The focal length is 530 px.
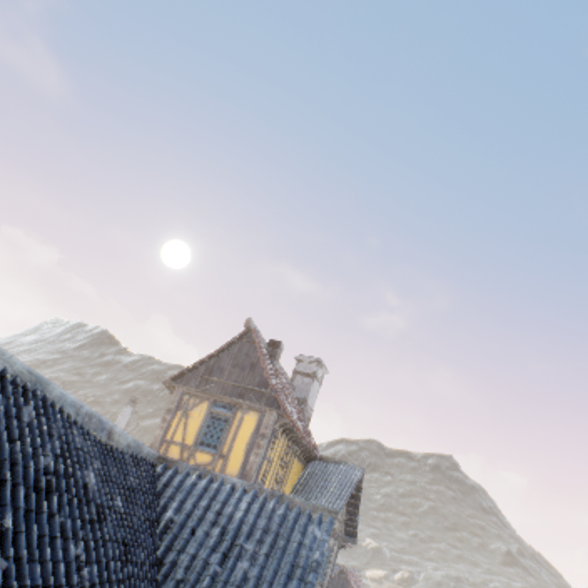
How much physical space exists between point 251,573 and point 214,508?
1228 mm

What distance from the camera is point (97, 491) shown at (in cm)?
590

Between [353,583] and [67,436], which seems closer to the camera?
[67,436]

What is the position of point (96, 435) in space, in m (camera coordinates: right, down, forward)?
(-2.34, 1.76, 6.59)

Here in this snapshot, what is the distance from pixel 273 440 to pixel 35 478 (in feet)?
48.3

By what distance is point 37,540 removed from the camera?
4419 mm

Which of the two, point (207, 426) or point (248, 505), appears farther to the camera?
point (207, 426)

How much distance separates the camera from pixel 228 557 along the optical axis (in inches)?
286

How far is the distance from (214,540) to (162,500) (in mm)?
1089

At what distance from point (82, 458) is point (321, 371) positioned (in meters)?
21.9

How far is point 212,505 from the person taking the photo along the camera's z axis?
8060mm

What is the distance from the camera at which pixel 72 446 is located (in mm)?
5612

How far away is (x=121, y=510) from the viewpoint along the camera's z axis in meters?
6.36

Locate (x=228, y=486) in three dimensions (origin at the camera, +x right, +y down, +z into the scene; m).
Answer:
(-1.01, 3.14, 8.40)

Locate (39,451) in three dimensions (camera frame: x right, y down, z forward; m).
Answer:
(-2.20, 1.44, 4.85)

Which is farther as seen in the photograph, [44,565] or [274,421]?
[274,421]

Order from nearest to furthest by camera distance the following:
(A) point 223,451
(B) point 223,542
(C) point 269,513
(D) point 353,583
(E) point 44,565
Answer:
1. (E) point 44,565
2. (B) point 223,542
3. (C) point 269,513
4. (A) point 223,451
5. (D) point 353,583

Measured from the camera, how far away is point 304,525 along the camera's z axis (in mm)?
7905

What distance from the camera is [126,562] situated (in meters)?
5.92

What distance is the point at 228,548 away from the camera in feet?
24.1

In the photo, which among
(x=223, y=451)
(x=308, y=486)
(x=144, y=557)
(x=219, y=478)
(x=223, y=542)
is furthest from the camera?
(x=308, y=486)

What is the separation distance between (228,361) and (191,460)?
12.6ft

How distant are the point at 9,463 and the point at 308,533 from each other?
4813 mm
